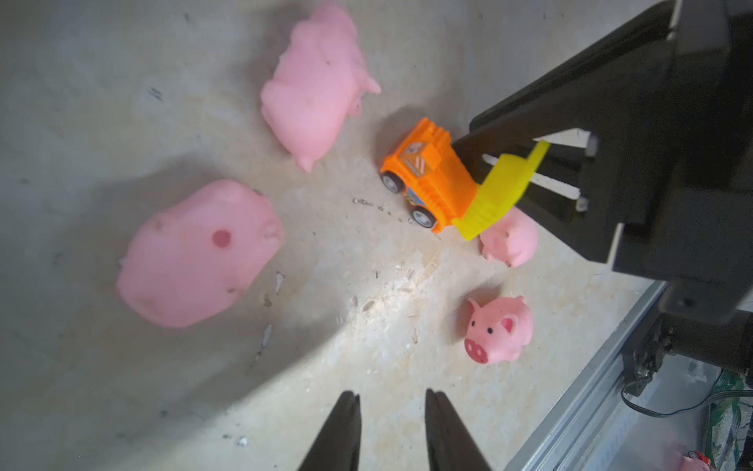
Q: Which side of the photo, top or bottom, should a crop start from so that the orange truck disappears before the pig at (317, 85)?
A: bottom
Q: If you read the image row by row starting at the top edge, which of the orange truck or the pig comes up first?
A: the pig
